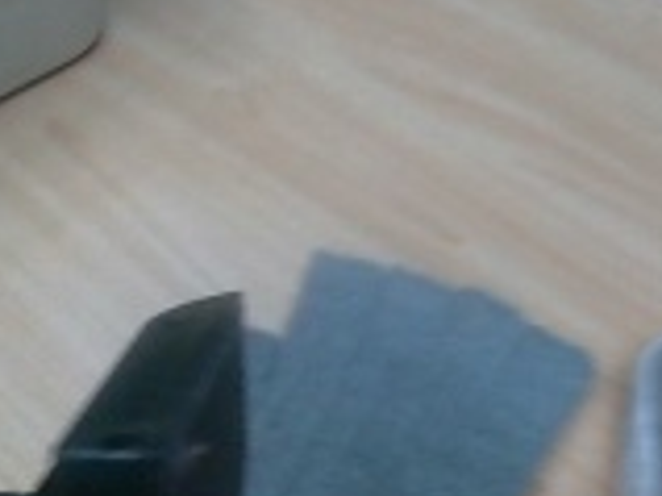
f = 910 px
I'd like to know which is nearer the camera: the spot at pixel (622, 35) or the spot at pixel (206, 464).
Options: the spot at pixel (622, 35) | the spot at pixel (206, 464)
the spot at pixel (206, 464)
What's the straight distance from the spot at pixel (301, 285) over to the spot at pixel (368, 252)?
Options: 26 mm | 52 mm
26 mm
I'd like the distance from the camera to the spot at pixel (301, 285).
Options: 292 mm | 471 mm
292 mm
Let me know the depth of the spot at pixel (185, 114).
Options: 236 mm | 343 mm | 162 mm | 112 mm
343 mm
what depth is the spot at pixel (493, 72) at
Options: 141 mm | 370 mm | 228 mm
370 mm
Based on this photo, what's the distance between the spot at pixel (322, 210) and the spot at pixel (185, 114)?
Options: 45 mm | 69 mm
69 mm
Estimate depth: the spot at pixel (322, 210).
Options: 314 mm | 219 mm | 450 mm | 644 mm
314 mm
